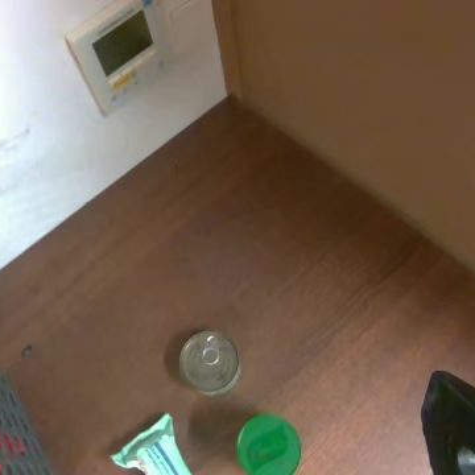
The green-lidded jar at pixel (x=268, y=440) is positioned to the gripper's right.
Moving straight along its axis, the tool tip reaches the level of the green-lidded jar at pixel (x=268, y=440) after 239 mm.
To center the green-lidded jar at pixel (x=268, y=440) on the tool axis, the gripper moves 61 mm right and 300 mm down.
